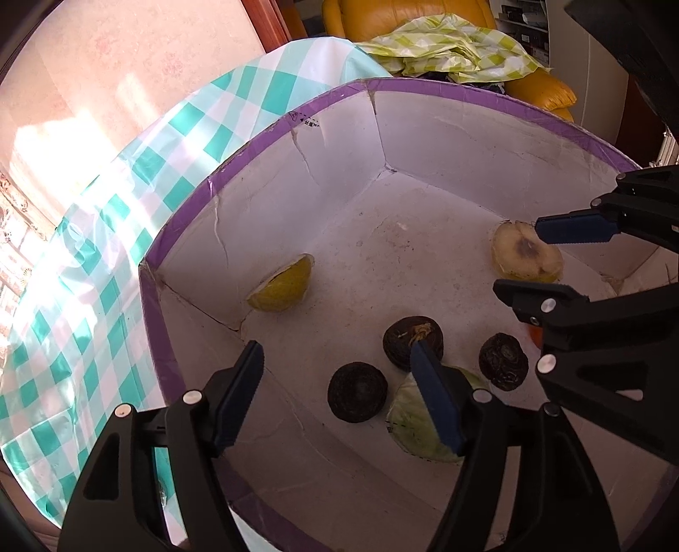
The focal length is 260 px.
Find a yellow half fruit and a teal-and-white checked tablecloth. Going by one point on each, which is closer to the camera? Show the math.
Yellow half fruit: at (282, 288), depth: about 19.1 cm
Teal-and-white checked tablecloth: at (127, 221), depth: about 36.5 cm
Depths: 19.1 < 36.5
Closer: yellow half fruit
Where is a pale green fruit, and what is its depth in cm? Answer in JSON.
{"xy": [407, 420], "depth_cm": 13.0}
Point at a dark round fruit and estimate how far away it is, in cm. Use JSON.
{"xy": [358, 398], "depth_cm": 15.1}
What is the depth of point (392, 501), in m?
0.11
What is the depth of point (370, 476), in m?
0.13
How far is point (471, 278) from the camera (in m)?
0.19
